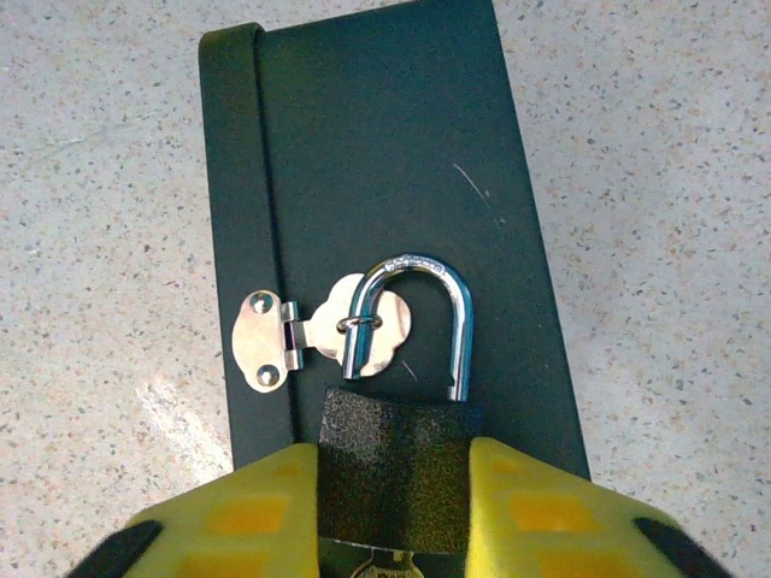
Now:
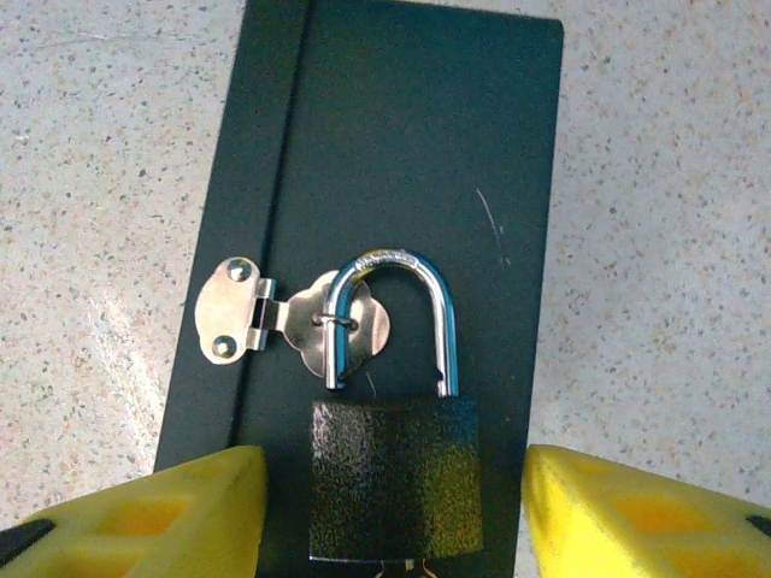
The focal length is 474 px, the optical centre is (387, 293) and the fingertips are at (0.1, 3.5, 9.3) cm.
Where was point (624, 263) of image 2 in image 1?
[618, 187]
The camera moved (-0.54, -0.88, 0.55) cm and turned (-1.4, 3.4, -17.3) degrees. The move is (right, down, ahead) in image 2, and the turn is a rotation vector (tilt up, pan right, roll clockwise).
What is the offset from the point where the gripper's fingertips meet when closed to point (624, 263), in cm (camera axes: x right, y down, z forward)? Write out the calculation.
Match in image 1: (618, 187)
Lens distortion: small
With the camera's turn undone = (618, 187) rotated by (1.4, -3.4, 17.3) degrees = (607, 246)
Shift in x = 607 - 624 = -17 px
Pixels from centre = 607 - 387 = 220 px
Depth = (focal length · move right - pixels from centre · move ahead) / shift = (474 · (-0.54) - 220 · 0.55) / (-17) = (-255.96 - 121) / (-17) = -376.96 / (-17) = 22.2 cm
Right of the camera = (x - centre x) · depth / focal length = (624 - 387) · 22.2 / 474 = 11.1 cm
Down from the camera = (y - centre y) · depth / focal length = (263 - 293) · 22.2 / 474 = -1.4 cm
From the fingertips = (right, down, depth) - fingertips = (11.1, -1.4, 22.2) - (0.1, 3.5, 9.3) = (11.0, -4.9, 12.9) cm
Would closing now pinch that exact spot? no
